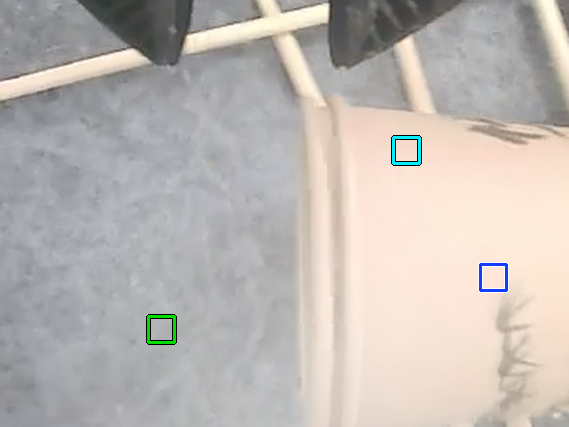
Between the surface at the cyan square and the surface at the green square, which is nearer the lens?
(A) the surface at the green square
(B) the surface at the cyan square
(B)
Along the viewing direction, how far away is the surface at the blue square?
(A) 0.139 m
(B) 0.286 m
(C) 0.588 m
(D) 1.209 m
(A)
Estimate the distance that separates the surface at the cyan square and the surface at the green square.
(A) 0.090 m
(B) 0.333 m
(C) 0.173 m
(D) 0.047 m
(A)
